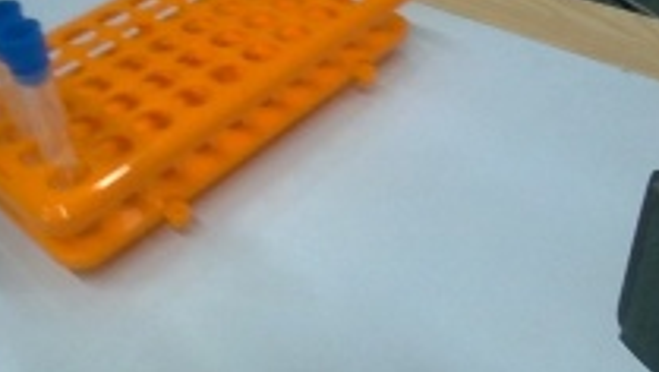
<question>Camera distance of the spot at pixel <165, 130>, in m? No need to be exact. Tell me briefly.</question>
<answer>From the lens, the spot at pixel <165, 130> is about 0.28 meters away.</answer>
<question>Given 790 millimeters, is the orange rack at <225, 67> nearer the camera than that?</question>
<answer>yes</answer>
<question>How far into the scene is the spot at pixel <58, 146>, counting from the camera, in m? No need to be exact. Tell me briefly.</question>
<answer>The spot at pixel <58, 146> is at a depth of 0.25 meters.</answer>
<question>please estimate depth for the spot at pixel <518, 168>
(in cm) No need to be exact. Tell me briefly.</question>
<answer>Seen from the camera, the spot at pixel <518, 168> lies at a depth of 34 centimeters.</answer>
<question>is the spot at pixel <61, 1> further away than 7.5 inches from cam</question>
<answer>yes</answer>
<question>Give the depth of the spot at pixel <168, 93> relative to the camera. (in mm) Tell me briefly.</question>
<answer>In this image, the depth of the spot at pixel <168, 93> is roughly 303 millimeters.</answer>
